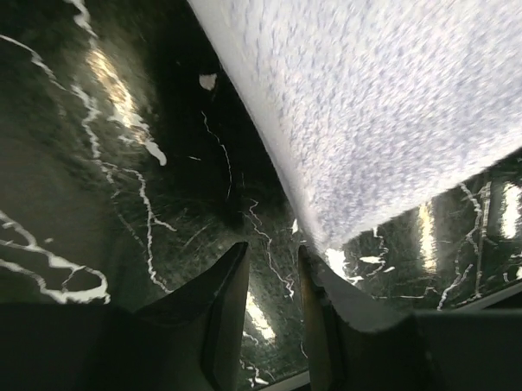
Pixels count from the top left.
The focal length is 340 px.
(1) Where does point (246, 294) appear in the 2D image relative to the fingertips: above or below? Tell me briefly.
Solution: In the 2D image, point (246, 294) is below the fingertips.
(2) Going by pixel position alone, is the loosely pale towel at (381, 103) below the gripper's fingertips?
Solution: No.
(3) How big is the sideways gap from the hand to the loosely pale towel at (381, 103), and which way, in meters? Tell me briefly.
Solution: Should be 0.040 meters to the right.
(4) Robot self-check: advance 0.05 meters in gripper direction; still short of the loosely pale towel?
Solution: no
